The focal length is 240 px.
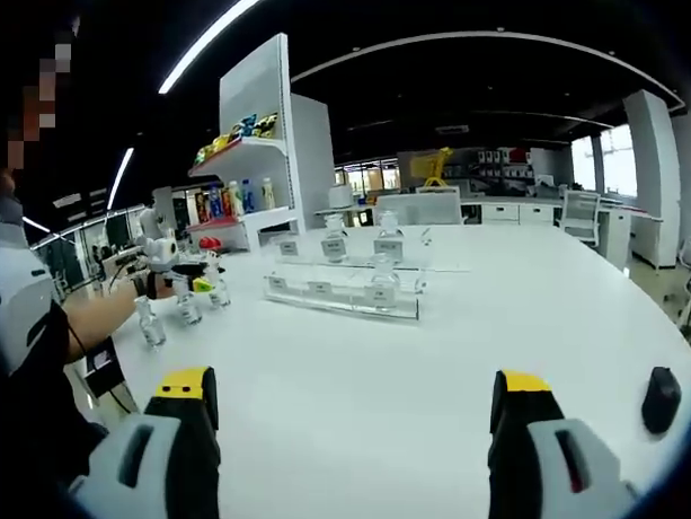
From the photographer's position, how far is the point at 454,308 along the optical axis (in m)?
0.36

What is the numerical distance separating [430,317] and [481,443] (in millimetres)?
229

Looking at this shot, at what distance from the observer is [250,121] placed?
1.02 m

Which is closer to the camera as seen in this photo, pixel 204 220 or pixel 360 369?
pixel 360 369

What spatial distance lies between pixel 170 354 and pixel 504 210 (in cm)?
258.1

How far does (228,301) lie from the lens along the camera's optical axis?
49.6 cm

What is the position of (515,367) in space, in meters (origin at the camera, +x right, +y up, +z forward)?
(0.197, -0.126, 0.204)

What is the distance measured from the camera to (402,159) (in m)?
4.88

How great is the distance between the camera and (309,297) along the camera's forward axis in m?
0.45

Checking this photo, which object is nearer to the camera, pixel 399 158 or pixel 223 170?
pixel 223 170

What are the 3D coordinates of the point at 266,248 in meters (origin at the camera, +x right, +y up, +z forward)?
(-0.363, 0.049, 1.053)

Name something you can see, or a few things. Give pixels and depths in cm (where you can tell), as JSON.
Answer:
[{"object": "rack", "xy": [345, 295], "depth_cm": 40.1}, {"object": "loose bottles", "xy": [187, 306], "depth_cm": 39.3}, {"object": "black mouse", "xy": [661, 397]}]

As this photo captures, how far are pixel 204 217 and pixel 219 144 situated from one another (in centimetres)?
48.3

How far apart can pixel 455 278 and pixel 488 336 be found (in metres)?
0.22

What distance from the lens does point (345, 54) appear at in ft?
6.98

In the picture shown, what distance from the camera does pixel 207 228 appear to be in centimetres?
117.3

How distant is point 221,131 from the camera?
1447mm

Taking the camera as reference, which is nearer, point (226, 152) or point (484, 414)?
point (484, 414)
